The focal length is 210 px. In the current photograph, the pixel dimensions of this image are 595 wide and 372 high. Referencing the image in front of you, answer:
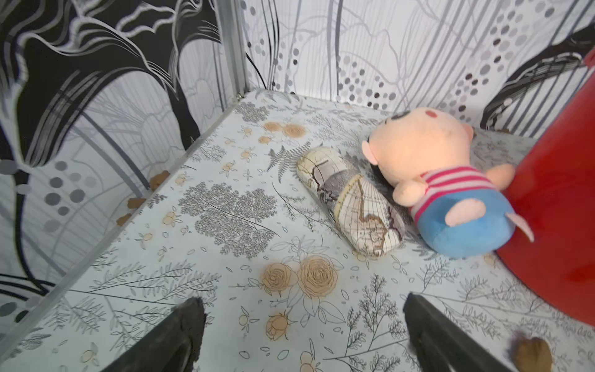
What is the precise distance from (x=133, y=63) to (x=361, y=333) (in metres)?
0.38

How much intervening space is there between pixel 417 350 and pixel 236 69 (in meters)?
0.53

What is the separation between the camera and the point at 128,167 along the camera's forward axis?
0.29 m

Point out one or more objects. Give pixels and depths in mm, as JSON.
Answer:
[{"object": "plush doll", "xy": [451, 193], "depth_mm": 196}]

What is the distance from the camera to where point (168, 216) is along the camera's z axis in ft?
0.80

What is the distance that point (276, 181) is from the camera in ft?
0.95

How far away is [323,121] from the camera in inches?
15.54

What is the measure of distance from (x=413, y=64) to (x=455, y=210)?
0.34 m

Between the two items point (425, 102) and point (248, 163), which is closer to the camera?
point (248, 163)

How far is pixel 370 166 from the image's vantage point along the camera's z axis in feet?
1.04

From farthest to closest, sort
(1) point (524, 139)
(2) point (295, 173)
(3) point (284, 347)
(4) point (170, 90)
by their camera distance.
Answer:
(1) point (524, 139), (4) point (170, 90), (2) point (295, 173), (3) point (284, 347)

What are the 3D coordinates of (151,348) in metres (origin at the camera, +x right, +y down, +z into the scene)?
(-0.047, 0.048, 0.066)

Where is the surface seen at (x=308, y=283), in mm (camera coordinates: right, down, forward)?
(8, 89, 205)

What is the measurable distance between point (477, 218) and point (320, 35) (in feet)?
1.31

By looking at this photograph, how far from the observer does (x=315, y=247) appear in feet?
0.75

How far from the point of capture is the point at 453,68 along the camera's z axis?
389 millimetres

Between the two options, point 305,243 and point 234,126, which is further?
point 234,126

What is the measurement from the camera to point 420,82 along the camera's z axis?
0.42 m
